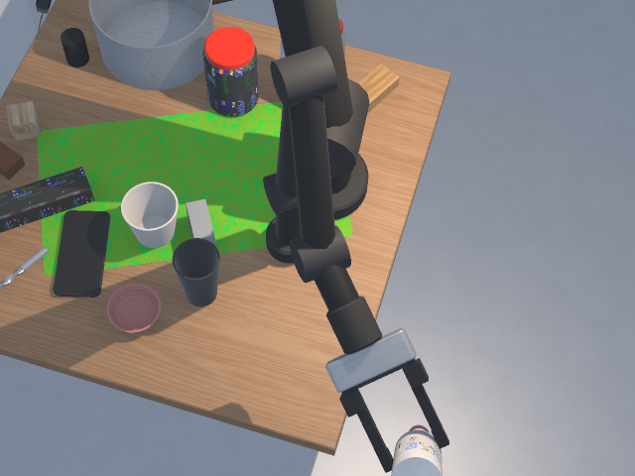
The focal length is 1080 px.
Which is nearer in depth, the spot at 594,366 or the cube at 23,121?
a: the spot at 594,366
b: the cube at 23,121
Answer:
b
From where this photo was taken, how far away is the bowl at 133,307?
a: 1.6 m
b: 2.7 m
Answer:
a
In three-dimensional space, how far apart are the bowl at 133,307 and the bottle at 417,454?
a: 0.6 m
b: 0.1 m
c: 0.3 m
Answer:
a
